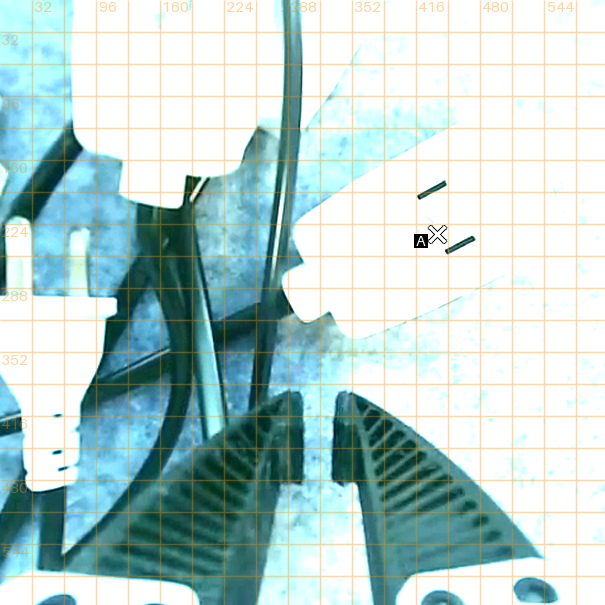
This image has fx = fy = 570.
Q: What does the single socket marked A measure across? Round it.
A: 0.03 metres
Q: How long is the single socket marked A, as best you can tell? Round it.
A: 0.06 metres
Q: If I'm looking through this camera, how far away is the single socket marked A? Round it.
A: 0.11 metres
